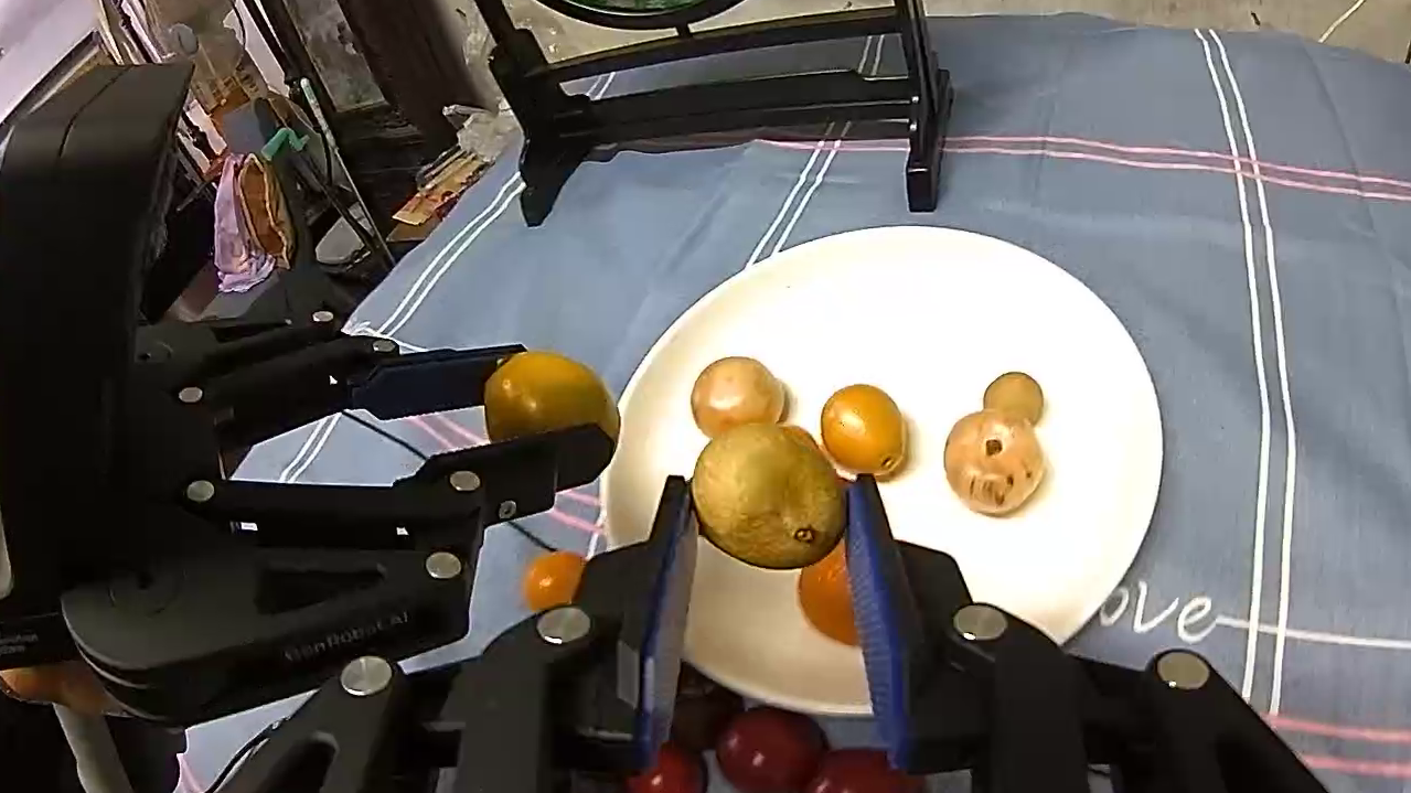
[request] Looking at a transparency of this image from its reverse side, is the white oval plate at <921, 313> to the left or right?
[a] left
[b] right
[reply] a
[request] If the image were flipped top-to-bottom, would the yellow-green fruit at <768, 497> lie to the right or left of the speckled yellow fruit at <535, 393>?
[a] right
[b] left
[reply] a
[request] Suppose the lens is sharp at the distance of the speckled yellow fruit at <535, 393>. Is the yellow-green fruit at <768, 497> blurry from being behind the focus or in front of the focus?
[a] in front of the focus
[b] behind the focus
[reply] a
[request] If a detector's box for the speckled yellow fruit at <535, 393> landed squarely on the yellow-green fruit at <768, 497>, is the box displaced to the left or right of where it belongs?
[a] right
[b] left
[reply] a
